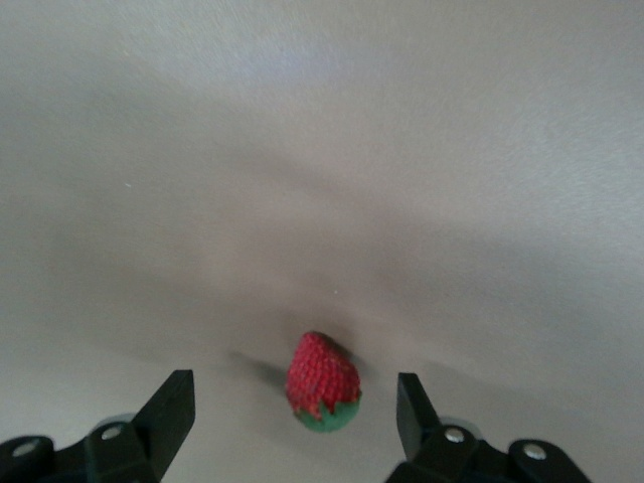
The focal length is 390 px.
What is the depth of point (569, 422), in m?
0.18
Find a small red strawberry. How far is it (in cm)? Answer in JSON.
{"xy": [323, 379], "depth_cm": 15.2}
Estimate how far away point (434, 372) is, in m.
0.18
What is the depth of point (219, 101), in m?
0.15
